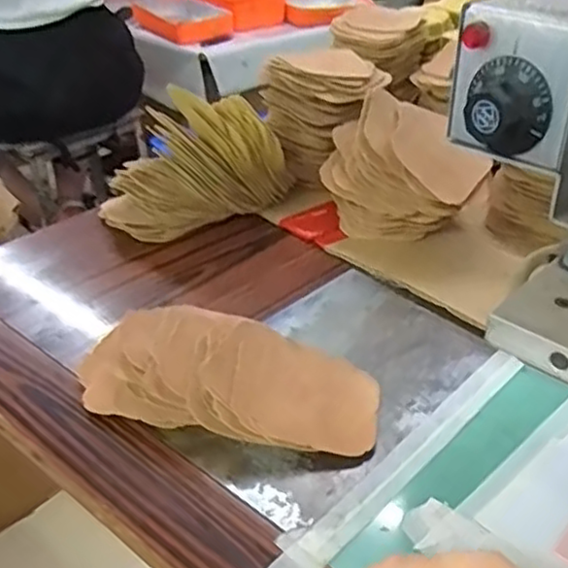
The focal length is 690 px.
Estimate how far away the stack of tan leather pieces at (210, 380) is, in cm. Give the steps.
Edge pixels: (85, 357), (380, 408)
True size ≈ 19.8 cm
Apparent size = √((380 − 85)² + (408 − 357)²) = 299 px
Depth = focal length × true size ÷ apparent size = 690 × 19.8 ÷ 299 = 45.7 cm
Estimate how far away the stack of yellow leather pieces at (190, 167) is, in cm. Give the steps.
Edge pixels: (111, 183), (294, 183)
True size ≈ 16.8 cm
Apparent size = 294 − 111 = 183 px
Depth = focal length × true size ÷ apparent size = 690 × 16.8 ÷ 183 = 63.3 cm
